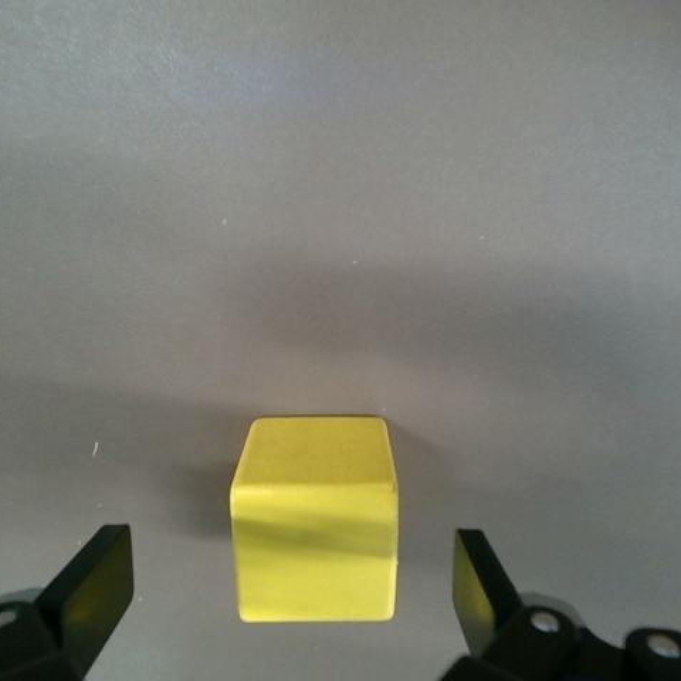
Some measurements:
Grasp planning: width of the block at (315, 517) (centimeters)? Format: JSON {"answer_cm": 4.9}
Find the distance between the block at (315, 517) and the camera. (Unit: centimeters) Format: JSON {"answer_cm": 16.2}
